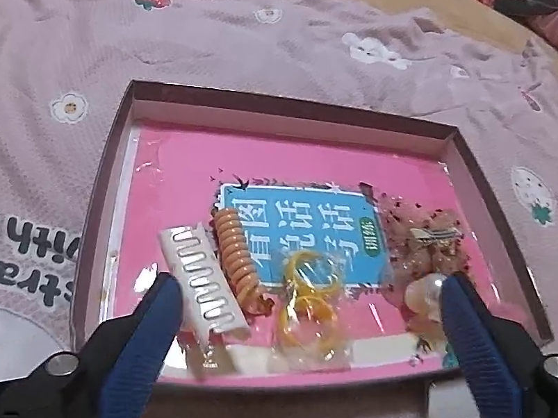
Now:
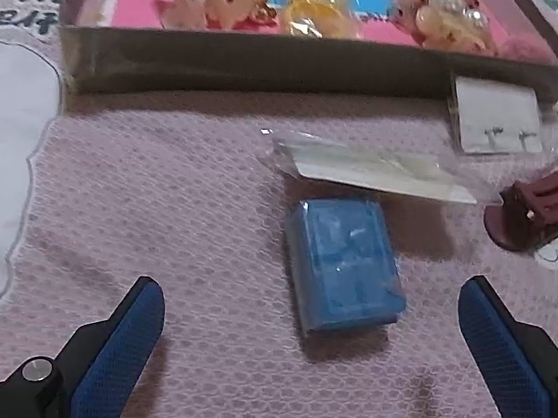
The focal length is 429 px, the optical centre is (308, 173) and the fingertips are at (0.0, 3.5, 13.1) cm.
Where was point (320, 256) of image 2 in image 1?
out of view
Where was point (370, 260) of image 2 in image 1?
out of view
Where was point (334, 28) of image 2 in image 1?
[326, 331]
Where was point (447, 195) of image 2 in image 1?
out of view
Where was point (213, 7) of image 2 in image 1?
[215, 340]
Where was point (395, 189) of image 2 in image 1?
out of view
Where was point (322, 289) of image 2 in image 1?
out of view
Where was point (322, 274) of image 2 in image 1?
out of view
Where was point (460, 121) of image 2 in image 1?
out of view
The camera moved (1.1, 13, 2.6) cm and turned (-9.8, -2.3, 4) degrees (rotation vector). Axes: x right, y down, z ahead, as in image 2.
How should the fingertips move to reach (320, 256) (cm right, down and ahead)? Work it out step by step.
Match in image 1: out of view, so can't triangulate
Depth by eye ≈ 12.9 cm
Right of the camera = (x - centre x) × depth / focal length = (320 - 308) × 12.9 / 429 = 0.4 cm
Down from the camera = (y - centre y) × depth / focal length = (256 - 173) × 12.9 / 429 = 2.5 cm
Offset = (right, down, depth) - fingertips = (0.4, 2.5, 12.9) - (0.0, 3.5, 13.1) = (0.4, -1.0, -0.2) cm
Between the fingers? yes
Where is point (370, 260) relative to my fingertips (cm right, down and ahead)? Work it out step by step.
Match in image 1: out of view, so can't triangulate
Depth by eye ≈ 13.3 cm
Right of the camera = (x - centre x) × depth / focal length = (370 - 308) × 13.3 / 429 = 1.9 cm
Down from the camera = (y - centre y) × depth / focal length = (260 - 173) × 13.3 / 429 = 2.7 cm
Offset = (right, down, depth) - fingertips = (1.9, 2.7, 13.3) - (0.0, 3.5, 13.1) = (1.9, -0.8, 0.2) cm
Between the fingers? yes
